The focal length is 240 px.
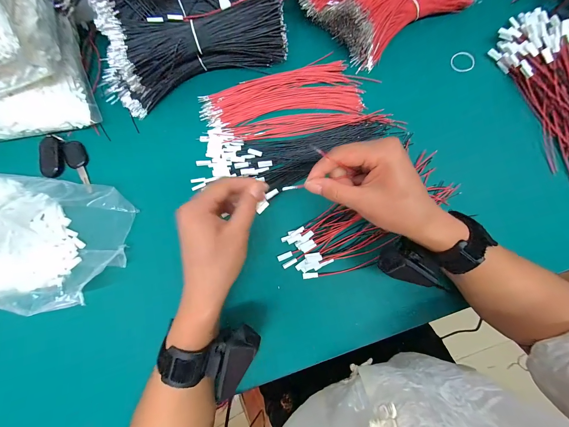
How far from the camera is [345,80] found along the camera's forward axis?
1.214 feet

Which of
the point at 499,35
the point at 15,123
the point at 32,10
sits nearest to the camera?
the point at 32,10

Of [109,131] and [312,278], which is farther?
[109,131]

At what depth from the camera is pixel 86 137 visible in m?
0.358

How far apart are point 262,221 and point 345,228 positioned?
112 millimetres

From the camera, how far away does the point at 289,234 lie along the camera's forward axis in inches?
12.55

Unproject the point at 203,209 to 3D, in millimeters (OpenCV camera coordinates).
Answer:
(-73, -3, 219)

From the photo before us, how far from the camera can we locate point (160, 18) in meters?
0.329

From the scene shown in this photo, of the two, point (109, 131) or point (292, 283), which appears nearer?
point (292, 283)

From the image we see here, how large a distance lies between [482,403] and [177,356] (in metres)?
0.254

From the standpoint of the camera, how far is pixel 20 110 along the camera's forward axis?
328 millimetres

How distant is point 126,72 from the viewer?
1.059 feet

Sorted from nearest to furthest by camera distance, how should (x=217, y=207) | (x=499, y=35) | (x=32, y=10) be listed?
1. (x=217, y=207)
2. (x=32, y=10)
3. (x=499, y=35)

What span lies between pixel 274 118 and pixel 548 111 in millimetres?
385

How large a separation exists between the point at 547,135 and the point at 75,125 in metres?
0.671

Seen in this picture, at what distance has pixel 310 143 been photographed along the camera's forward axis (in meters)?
0.348

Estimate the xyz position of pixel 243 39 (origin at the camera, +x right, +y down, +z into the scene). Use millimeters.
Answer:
(-57, -242, 340)

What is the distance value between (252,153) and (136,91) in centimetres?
18.3

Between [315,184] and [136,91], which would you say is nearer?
[315,184]

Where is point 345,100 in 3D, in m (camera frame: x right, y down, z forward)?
(0.090, -0.167, 0.360)

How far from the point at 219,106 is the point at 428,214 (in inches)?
12.26

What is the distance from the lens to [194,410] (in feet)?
0.810

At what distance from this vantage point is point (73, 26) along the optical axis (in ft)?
1.235
